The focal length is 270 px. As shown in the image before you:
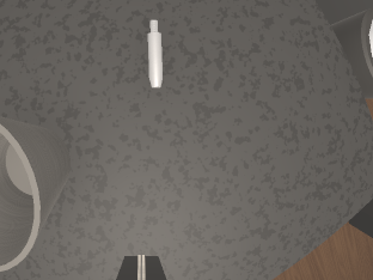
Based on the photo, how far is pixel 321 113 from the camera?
0.214m

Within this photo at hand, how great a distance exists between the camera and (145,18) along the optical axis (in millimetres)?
186

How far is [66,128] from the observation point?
18.3cm

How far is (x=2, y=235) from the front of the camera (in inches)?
4.84

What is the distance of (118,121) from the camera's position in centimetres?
18.9

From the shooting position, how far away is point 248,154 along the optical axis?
20.6 centimetres

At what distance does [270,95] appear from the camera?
205 millimetres

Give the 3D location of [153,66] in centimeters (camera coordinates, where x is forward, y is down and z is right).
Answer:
(18.1, -5.1, -2.2)

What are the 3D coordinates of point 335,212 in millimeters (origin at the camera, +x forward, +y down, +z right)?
(226, 64, 147)

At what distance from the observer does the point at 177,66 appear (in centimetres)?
19.2

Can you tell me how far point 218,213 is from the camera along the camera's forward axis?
20.7 cm

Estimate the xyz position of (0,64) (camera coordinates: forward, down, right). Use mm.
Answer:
(170, -66, -143)
